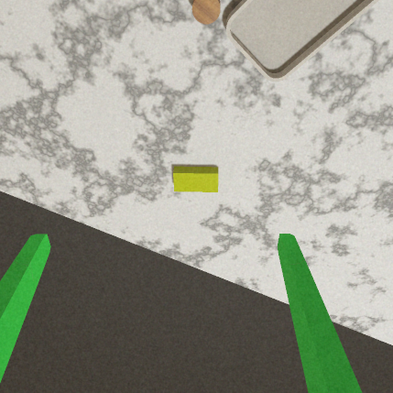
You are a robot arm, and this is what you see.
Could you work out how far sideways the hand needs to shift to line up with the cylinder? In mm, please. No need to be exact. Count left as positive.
-22
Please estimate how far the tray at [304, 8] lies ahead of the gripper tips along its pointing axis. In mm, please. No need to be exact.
311
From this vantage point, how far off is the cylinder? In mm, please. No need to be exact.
360
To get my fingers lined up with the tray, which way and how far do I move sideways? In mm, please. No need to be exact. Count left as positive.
-121
